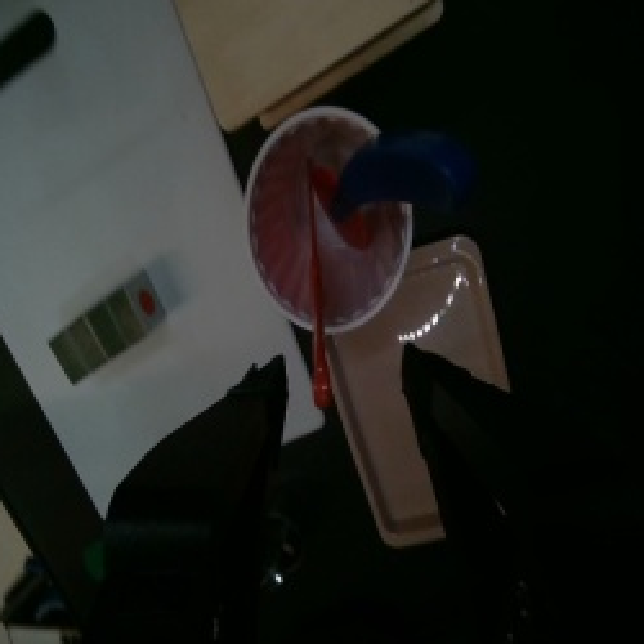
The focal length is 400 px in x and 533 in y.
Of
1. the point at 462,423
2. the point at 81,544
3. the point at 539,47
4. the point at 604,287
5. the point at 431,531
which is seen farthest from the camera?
the point at 81,544

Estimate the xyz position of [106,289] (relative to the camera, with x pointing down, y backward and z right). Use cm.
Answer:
(-2.2, -37.6, -20.1)

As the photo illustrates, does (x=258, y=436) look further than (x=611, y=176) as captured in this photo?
No

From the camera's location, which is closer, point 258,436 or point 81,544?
point 258,436

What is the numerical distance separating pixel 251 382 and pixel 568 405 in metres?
0.357

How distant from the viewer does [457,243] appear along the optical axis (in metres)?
0.329

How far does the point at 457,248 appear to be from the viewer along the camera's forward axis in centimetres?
33.1

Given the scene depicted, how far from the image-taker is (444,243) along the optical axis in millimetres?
330

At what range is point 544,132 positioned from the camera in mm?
299

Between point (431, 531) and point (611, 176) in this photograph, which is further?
point (431, 531)

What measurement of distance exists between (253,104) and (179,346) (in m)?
0.219

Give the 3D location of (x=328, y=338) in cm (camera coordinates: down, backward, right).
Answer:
(1.2, -36.6, 0.6)

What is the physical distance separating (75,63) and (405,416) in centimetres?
35.9

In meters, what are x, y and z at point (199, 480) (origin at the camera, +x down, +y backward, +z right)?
(0.023, -0.076, -0.023)

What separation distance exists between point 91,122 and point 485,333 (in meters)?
0.357

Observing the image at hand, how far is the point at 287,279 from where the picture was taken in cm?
27.2

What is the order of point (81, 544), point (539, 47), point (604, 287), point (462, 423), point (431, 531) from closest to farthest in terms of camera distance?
1. point (462, 423)
2. point (539, 47)
3. point (604, 287)
4. point (431, 531)
5. point (81, 544)

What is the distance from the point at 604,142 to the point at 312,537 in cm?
38.8

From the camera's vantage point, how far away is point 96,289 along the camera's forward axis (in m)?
0.377

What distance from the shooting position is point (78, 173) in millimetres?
342

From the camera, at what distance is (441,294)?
34.7 cm

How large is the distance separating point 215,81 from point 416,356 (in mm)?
172

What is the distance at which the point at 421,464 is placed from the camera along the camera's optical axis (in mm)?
407
